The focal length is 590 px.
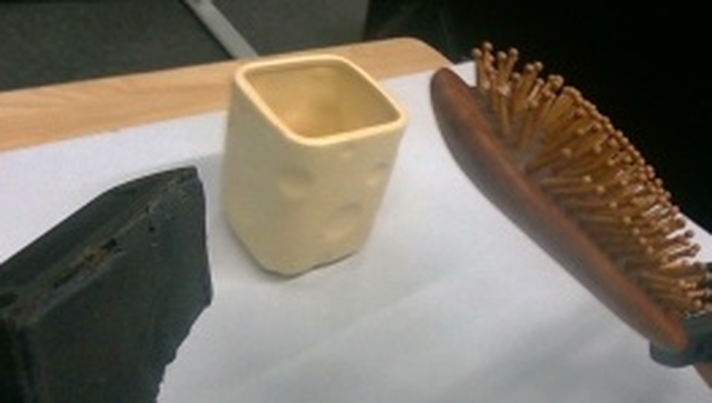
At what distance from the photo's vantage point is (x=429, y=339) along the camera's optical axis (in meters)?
0.367

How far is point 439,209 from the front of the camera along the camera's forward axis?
461mm

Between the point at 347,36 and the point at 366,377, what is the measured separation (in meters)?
1.754

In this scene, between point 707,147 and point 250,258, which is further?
point 707,147

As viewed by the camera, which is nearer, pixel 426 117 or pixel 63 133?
pixel 63 133

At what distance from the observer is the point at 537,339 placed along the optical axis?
38.3 cm

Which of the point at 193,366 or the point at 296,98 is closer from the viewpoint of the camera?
the point at 193,366

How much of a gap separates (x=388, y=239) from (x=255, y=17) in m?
1.658

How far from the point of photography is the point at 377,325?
14.45 inches

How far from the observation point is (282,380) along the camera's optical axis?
1.082ft

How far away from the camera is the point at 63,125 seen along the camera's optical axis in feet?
1.553

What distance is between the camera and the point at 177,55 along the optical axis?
5.543 feet

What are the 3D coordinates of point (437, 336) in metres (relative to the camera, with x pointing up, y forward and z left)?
(-0.084, 0.369, -0.052)

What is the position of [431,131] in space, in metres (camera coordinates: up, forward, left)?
(0.066, 0.541, -0.071)

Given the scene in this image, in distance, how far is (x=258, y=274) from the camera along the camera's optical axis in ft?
1.246

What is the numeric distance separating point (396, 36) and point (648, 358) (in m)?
1.371

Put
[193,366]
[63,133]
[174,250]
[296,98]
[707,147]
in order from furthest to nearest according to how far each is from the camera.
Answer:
1. [707,147]
2. [63,133]
3. [296,98]
4. [193,366]
5. [174,250]

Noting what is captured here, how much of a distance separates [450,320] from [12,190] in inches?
11.17

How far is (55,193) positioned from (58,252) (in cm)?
36.2

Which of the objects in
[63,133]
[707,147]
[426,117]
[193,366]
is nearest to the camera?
[193,366]

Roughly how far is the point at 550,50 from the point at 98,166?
3.660 feet

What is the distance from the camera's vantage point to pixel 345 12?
2.103 m

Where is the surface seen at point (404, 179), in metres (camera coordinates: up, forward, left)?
(0.018, 0.479, -0.041)
